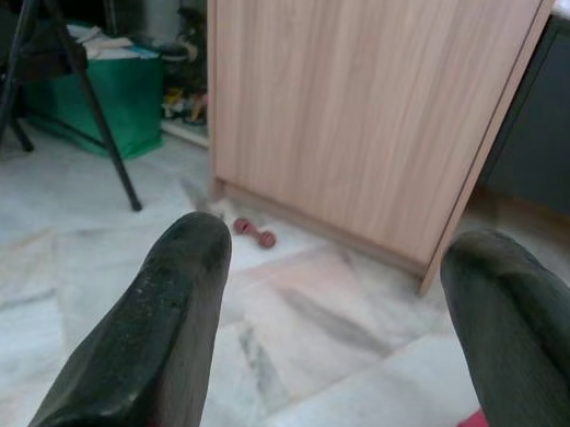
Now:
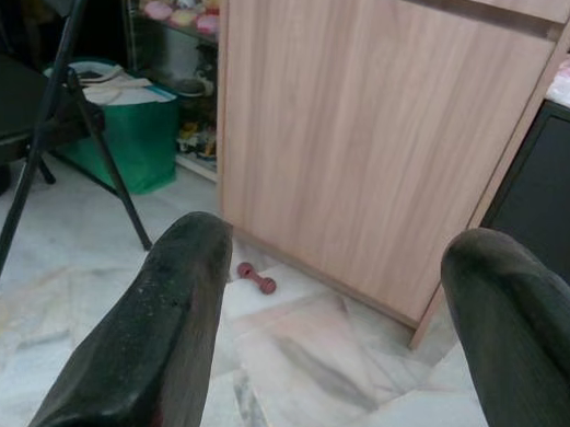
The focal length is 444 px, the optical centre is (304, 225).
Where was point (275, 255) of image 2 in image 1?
[273, 212]
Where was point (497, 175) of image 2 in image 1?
[509, 87]
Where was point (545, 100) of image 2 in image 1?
[551, 15]
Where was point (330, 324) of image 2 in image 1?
[335, 275]
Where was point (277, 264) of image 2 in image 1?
[276, 221]
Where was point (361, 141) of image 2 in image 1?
[364, 66]
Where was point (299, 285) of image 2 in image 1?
[300, 239]
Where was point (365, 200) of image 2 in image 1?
[369, 133]
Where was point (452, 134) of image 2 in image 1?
[461, 45]
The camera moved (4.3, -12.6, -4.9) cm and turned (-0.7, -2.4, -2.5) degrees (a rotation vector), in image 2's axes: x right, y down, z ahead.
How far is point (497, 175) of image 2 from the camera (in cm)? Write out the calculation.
Match in image 1: (509, 87)
Lens distortion: small
Corrected for the turn = (509, 87) rotated by (0.7, 2.4, 2.5) degrees = (539, 88)
Parallax in y = 88 − 175 = -87 px
Pixels from centre = 88 − 225 = -137 px
Depth = (focal length × move down − pixels from centre × move ahead) / parallax = (444 × (-12.6) − (-137) × (-4.9)) / (-87) = (-5594.4 − 671.3) / (-87) = -6265.7 / (-87) = 72.0 cm
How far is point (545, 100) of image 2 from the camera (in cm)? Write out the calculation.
Match in image 1: (551, 15)
Lens distortion: small
Corrected for the turn = (551, 15) rotated by (0.7, 2.4, 2.5) degrees = (587, 15)
Parallax in y = 15 − 100 = -85 px
Pixels from centre = 15 − 225 = -210 px
Depth = (focal length × move down − pixels from centre × move ahead) / parallax = (444 × (-12.6) − (-210) × (-4.9)) / (-85) = (-5594.4 − 1029) / (-85) = -6623.4 / (-85) = 77.9 cm
